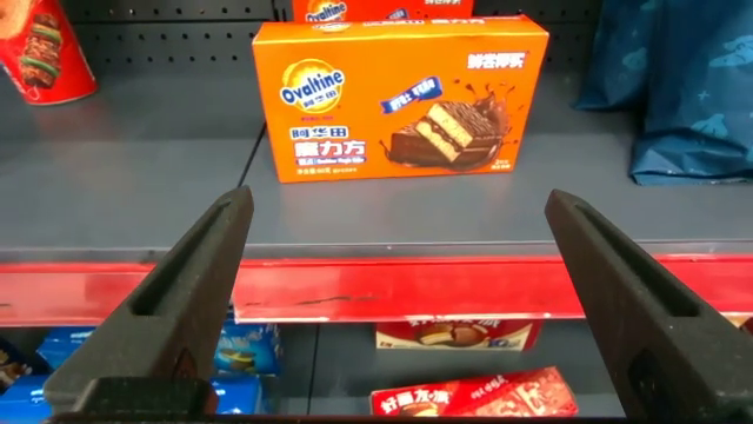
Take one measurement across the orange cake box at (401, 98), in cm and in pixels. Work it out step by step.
True size ≈ 17.4 cm
Opposite edges: (264, 102), (532, 95)
Size in pixels = √((532 − 264)² + (102 − 95)²) = 268 px
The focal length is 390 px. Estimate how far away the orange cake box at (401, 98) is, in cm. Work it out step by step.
Distance from the camera = focal length × true size / size in pixels = 390 × 17.4 / 268 = 25.3 cm
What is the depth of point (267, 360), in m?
0.576
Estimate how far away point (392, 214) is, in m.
0.257
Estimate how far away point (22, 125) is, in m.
0.360
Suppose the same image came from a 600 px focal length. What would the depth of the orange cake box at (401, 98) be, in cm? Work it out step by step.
Distance from the camera = focal length × true size / size in pixels = 600 × 17.4 / 268 = 39.0 cm
